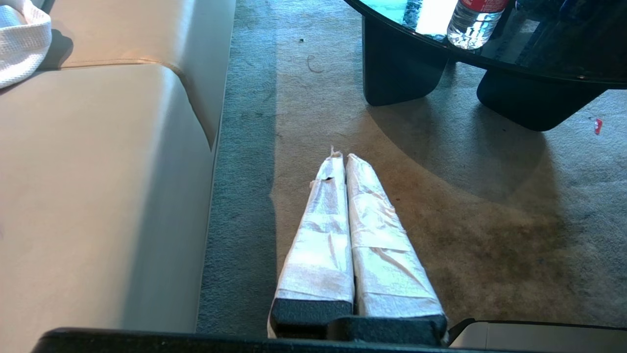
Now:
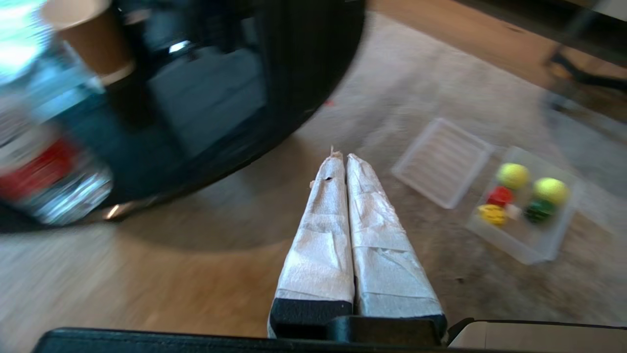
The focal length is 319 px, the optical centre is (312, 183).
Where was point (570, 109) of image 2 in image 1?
out of view
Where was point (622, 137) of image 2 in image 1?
out of view
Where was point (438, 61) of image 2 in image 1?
hidden
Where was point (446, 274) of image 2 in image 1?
[516, 279]
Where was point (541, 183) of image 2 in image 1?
out of view
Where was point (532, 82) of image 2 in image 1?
out of view
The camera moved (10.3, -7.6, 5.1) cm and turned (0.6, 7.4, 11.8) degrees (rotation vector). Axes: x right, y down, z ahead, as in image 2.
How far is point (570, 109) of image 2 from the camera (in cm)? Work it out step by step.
Same point in image 1: out of view, so can't triangulate
Depth ≈ 103.8 cm
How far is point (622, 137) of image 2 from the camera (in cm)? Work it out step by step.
Same point in image 1: out of view, so can't triangulate
Depth ≈ 97.8 cm
